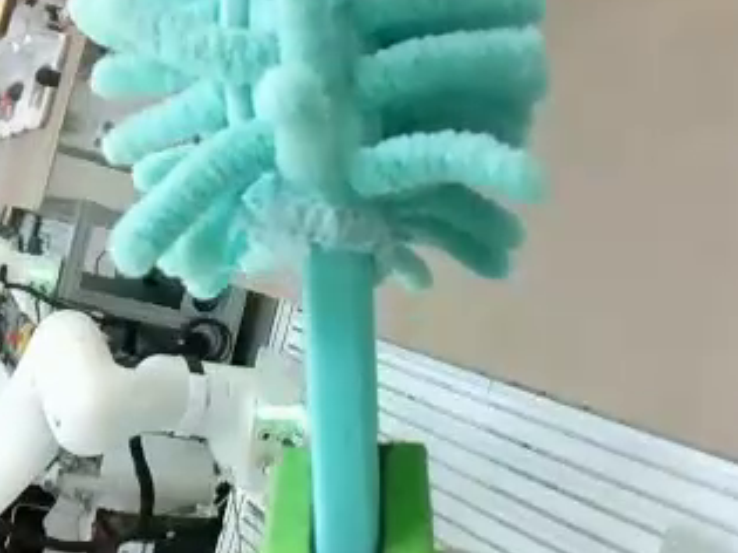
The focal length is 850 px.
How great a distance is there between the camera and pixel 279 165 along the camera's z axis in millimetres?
106

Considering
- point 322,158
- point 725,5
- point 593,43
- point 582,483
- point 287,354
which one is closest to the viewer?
point 322,158

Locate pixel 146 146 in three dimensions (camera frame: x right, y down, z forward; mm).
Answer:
(-33, -19, 121)

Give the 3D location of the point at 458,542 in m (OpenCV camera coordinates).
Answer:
(0.106, 0.310, 0.952)

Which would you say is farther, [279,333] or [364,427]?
[279,333]

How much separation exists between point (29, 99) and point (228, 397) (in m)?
1.818

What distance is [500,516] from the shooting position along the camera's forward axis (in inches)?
35.85

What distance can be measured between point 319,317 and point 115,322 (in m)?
2.607

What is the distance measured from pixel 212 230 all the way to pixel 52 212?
2.775 meters

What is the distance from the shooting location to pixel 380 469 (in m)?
0.128

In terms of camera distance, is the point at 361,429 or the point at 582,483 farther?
the point at 582,483

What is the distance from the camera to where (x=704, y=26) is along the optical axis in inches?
25.73

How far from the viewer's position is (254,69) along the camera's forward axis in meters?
0.106

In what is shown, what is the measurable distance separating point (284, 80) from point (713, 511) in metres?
0.727

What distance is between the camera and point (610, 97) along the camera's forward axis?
725 millimetres

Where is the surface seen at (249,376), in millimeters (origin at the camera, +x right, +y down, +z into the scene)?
(-175, 146, 1223)

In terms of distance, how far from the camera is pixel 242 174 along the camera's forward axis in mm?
111

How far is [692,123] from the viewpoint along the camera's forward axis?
65.0 centimetres

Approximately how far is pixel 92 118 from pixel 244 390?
61.17 inches

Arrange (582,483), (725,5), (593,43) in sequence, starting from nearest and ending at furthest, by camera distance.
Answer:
(725,5)
(593,43)
(582,483)

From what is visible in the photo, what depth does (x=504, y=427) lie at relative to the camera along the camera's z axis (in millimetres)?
938

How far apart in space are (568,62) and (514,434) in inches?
16.10

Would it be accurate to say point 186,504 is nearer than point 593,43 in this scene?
No
